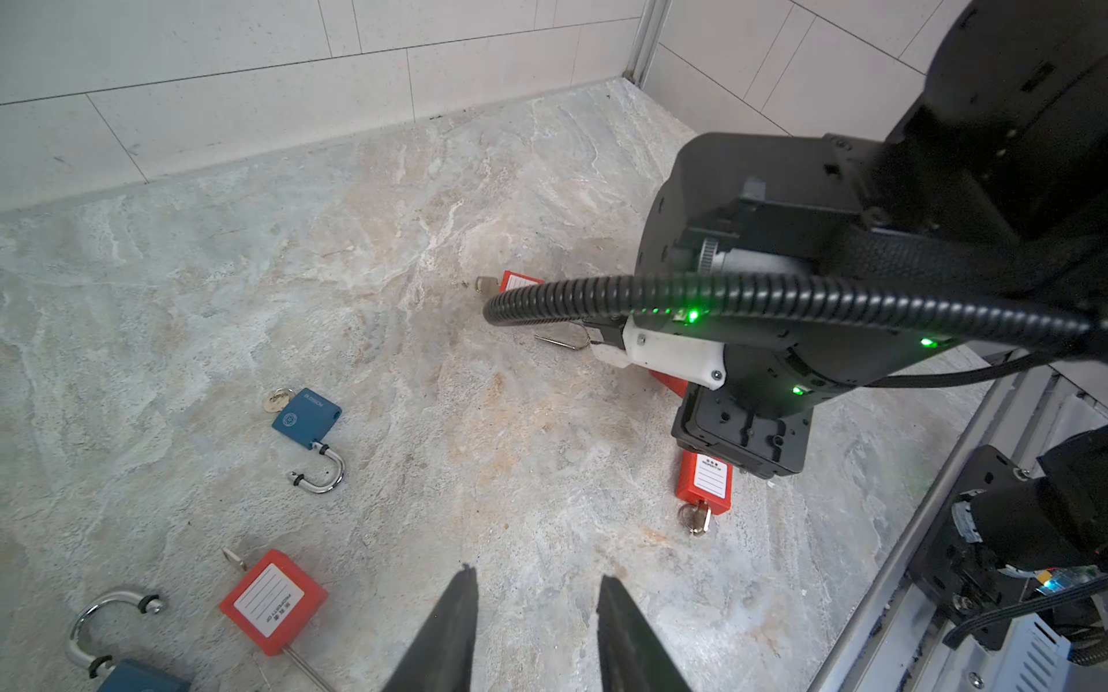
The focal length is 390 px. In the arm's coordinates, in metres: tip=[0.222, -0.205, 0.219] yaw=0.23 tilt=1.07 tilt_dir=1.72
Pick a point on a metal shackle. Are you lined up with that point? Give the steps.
Metal shackle: at (98, 664)
Going straight down, the gripper lands at: (483, 629)
Error right in the picture: about -0.223 m
Error up in the picture: about -0.017 m
Picture right, in the arm's axes = (cos(yaw), sin(yaw)) = (cos(0.23), sin(0.23)) = (0.974, 0.228)
Picture up, in the arm's axes = (-sin(yaw), cos(yaw)) = (-0.228, 0.974)
Move = error right * picture right + error up * picture up = -0.223 * (0.974, 0.228) + (-0.017) * (-0.228, 0.974) = (-0.213, -0.067) m
Target = tip + move = (0.222, -0.205) + (-0.213, -0.067) = (0.009, -0.272) m
Distance to move = sqrt((-0.213)^2 + (-0.067)^2) = 0.223 m
Lined up (within 0.02 m)? 0.223 >= 0.02, so no
